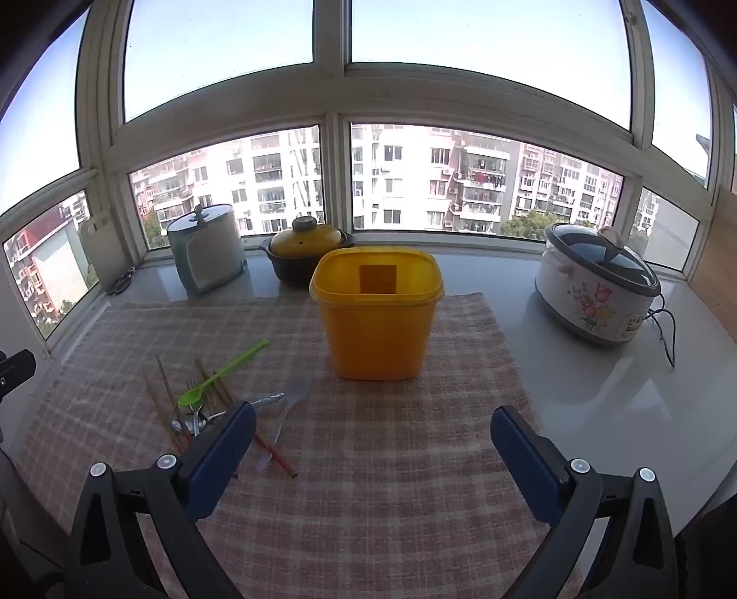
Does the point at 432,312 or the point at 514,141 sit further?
the point at 514,141

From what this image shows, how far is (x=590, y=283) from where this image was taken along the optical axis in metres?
0.354

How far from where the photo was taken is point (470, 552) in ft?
0.627

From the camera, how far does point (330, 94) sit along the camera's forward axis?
0.439 meters

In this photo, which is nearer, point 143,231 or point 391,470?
point 391,470

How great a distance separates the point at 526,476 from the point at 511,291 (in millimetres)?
536

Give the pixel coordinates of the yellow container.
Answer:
(376, 318)

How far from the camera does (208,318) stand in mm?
472

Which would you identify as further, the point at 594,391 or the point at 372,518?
the point at 594,391

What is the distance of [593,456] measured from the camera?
0.248m

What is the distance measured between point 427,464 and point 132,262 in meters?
0.980

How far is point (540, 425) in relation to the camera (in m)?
0.295

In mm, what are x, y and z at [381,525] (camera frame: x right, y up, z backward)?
(9, -199, -223)

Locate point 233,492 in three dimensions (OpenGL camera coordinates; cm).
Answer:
(-15.0, -18.7, -24.1)

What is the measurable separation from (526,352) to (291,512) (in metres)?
0.395

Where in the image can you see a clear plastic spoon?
(288,406)

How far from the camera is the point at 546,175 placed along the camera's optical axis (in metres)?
0.582

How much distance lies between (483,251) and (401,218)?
0.230 m

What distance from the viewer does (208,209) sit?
0.564 m
